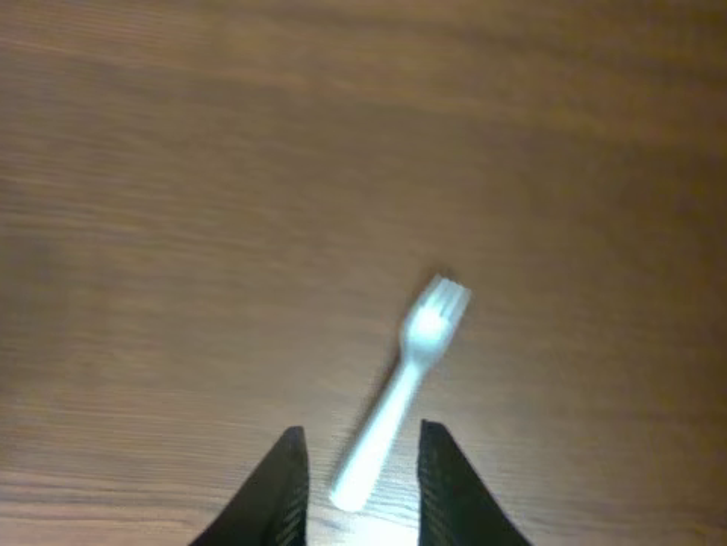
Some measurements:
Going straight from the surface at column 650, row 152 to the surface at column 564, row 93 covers 72 mm.
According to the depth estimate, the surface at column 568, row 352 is 330 mm from the camera.
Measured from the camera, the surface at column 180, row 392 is 295 mm away.
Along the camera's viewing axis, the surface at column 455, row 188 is 310 mm out.
